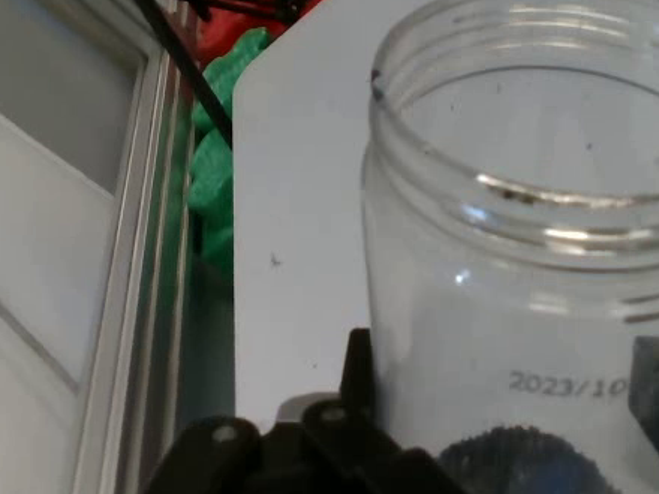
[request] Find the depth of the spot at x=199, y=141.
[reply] Looks like 39.5 in.
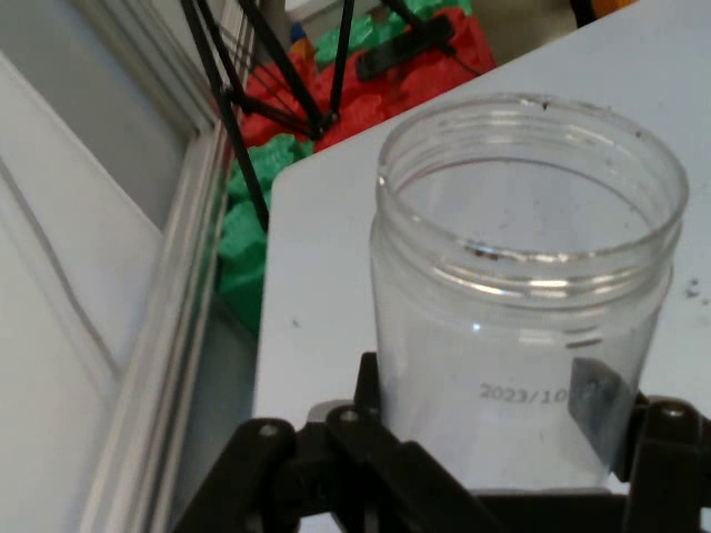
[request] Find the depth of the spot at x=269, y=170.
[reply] Looks like 40.2 in.
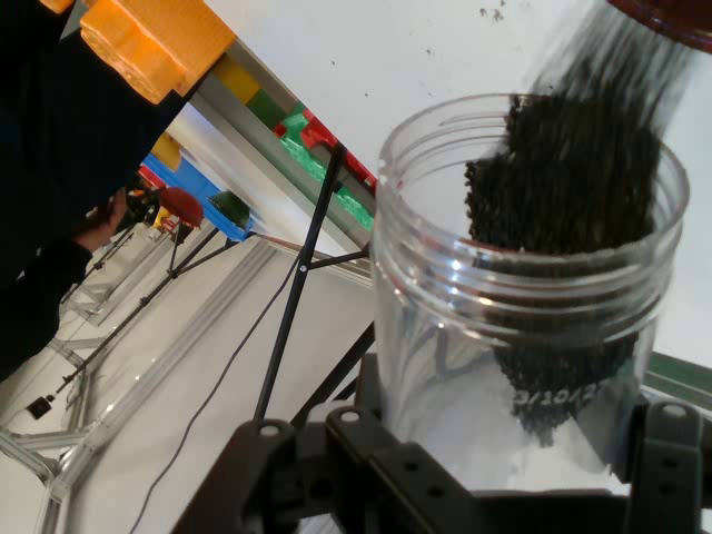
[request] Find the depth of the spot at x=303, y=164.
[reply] Looks like 49.2 in.
